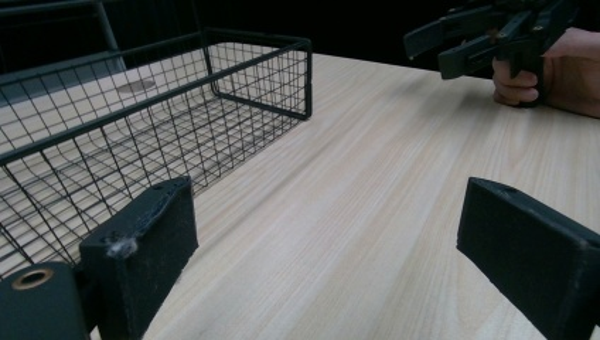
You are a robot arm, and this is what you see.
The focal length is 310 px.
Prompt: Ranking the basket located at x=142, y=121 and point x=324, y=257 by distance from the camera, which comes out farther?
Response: The basket located at x=142, y=121.

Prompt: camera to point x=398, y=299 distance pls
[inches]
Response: 6.0 inches.

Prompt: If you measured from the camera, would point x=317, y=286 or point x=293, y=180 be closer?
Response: Point x=317, y=286.

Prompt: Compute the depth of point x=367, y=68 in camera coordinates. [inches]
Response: 17.7 inches.

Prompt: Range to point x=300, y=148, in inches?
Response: 10.8 inches.

